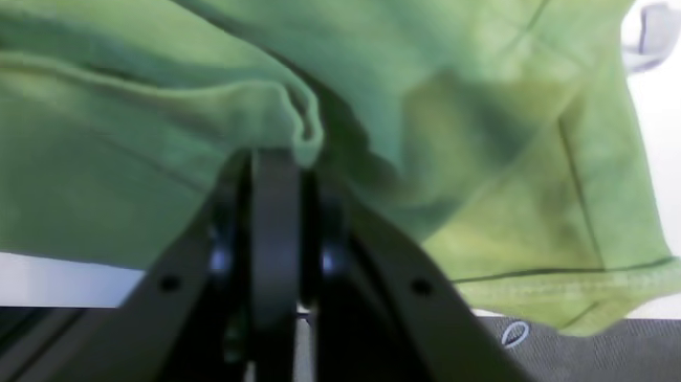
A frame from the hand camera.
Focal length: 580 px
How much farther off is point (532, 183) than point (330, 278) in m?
Approximately 0.064 m
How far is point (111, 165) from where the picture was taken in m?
Approximately 0.171 m
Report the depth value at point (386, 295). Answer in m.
Approximately 0.083 m
